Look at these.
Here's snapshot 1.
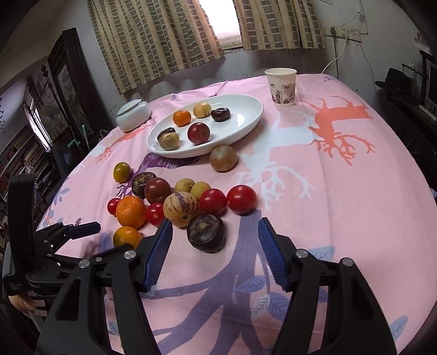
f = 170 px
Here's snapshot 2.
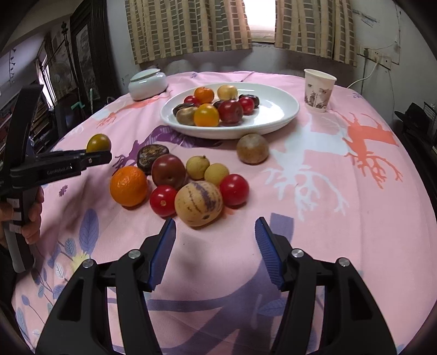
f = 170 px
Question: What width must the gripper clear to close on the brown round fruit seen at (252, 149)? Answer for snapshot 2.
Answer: approx. 1.6 inches

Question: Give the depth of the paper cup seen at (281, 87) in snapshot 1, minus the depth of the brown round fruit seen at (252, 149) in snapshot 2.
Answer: 4.3 inches

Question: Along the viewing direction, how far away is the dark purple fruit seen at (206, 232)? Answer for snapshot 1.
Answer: approx. 6.3 inches

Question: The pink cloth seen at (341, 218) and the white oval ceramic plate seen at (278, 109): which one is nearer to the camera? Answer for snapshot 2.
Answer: the pink cloth

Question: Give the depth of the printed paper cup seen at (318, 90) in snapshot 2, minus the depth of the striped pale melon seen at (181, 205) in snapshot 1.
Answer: 3.2 inches

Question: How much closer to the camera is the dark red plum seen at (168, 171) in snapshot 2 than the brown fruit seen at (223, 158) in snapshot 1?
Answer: 2.5 inches

